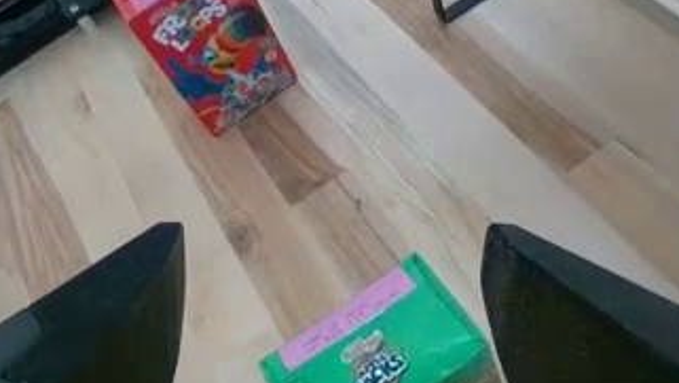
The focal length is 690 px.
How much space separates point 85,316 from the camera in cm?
7.2

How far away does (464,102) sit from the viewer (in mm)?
434

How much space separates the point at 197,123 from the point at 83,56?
15.3cm

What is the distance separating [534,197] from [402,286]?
164 mm

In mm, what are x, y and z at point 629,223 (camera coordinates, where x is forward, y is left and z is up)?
(371, -148, -15)

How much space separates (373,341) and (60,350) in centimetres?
18.9

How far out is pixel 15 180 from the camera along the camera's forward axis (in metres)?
0.508

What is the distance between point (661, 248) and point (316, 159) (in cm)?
19.9

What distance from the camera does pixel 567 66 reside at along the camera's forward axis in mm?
426

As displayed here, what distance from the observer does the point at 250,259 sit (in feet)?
1.380

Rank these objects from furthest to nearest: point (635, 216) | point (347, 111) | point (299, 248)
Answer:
point (347, 111), point (299, 248), point (635, 216)

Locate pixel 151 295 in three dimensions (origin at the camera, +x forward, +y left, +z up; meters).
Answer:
(0.083, 0.023, -0.013)

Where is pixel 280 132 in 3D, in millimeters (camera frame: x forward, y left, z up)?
(462, 41, 41)

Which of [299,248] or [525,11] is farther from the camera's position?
[525,11]

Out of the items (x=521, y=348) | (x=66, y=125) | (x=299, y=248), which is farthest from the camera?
(x=66, y=125)

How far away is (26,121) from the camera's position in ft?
1.770

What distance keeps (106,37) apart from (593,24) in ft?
1.250

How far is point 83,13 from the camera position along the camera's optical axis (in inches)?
22.07

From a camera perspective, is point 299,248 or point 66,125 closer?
point 299,248

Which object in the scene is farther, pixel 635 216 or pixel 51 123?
pixel 51 123

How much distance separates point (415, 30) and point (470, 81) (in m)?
0.061

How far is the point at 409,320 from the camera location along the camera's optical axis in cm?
24.7

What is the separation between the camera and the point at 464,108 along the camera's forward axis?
432 millimetres
